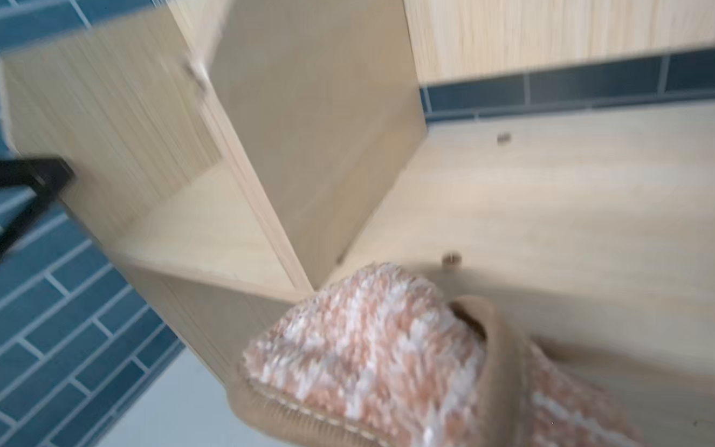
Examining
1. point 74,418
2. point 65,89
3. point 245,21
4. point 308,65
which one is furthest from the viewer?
point 74,418

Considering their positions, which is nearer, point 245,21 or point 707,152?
point 245,21

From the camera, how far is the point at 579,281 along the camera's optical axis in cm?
12.1

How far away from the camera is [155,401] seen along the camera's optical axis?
0.506 meters

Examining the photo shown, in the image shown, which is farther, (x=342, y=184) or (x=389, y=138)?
(x=389, y=138)

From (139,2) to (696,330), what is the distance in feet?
2.254

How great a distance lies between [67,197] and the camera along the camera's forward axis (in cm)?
25.0

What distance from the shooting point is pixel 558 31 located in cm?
17.4

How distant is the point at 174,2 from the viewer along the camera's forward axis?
0.925 ft

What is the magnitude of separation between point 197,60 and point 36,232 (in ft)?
1.637

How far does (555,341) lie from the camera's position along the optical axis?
108 mm

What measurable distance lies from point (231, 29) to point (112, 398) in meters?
0.624

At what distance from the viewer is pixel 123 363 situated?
22.45 inches

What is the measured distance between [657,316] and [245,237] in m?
0.195

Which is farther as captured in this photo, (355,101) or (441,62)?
(441,62)

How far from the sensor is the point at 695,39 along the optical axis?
0.490 ft

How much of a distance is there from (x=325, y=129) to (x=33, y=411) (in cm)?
57.4

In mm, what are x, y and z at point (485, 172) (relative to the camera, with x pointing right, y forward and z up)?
(71, 193, 26)

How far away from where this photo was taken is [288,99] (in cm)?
13.8

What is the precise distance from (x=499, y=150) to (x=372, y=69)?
0.085 meters

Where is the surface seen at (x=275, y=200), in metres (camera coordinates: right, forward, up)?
(-0.029, 0.136, 0.008)

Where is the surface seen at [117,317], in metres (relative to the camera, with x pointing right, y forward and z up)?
(-0.344, 0.556, -0.127)

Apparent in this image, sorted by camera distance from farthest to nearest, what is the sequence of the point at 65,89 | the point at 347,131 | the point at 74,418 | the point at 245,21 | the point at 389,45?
the point at 74,418 > the point at 65,89 > the point at 389,45 > the point at 347,131 > the point at 245,21
